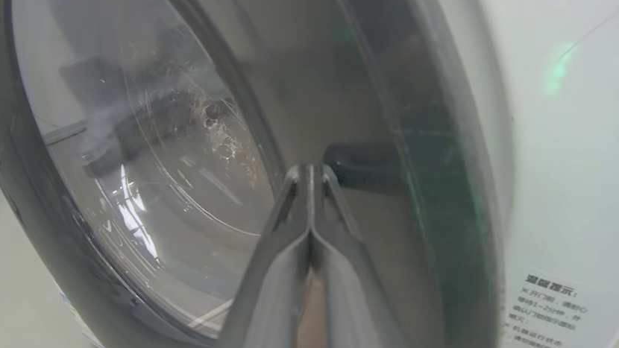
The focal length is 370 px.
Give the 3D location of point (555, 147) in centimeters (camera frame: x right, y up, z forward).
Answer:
(8.6, 0.9, 13.1)

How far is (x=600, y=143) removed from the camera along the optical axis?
0.411 ft

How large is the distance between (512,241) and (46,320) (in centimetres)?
75.7

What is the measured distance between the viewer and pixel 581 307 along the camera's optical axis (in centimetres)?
15.3

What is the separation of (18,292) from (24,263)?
7.6 cm

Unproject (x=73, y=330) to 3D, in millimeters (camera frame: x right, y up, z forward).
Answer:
(-403, -268, 630)

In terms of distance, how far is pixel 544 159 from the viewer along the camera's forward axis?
133 millimetres

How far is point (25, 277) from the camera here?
0.705 m

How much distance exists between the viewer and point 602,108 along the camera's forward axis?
0.121 metres

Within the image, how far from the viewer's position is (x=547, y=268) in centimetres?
15.1

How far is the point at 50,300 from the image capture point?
0.669 meters

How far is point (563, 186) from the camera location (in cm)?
13.5

